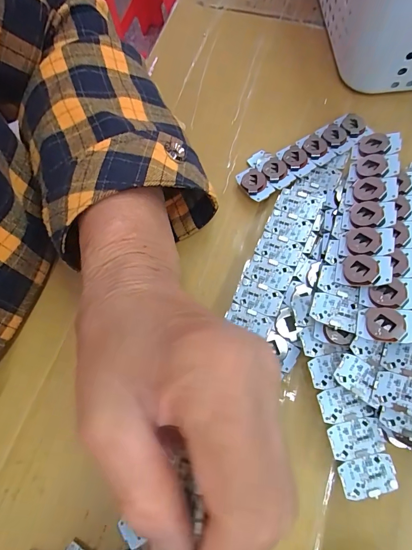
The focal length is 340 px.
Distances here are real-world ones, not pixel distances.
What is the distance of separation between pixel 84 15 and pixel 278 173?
16.7 centimetres

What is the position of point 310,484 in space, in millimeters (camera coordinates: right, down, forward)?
(59, 118, 186)

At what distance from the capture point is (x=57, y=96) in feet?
0.67

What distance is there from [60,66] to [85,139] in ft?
0.19

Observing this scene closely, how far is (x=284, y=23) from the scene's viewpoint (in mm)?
307

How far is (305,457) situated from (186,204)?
18.1 centimetres

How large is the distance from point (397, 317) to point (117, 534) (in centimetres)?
19.4

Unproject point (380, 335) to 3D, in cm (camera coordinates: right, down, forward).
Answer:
(9.1, 3.1, 16.9)

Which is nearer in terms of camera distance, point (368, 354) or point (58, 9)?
point (368, 354)

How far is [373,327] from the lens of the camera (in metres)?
0.17

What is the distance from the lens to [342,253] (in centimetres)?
19.7

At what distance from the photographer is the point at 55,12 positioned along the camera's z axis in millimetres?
221

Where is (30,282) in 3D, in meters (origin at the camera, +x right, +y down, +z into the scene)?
(-0.114, 0.005, 0.226)

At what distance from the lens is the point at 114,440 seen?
11.9cm

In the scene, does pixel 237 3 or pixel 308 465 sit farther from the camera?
pixel 237 3

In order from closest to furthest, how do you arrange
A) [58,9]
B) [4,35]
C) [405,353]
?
[405,353] → [4,35] → [58,9]

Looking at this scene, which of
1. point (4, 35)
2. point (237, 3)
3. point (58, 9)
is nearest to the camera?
point (4, 35)

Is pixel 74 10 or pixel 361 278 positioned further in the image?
pixel 74 10

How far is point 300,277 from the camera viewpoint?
217 mm

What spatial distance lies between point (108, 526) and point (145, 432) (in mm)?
114

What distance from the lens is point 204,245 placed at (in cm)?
24.4

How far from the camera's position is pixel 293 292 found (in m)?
0.21
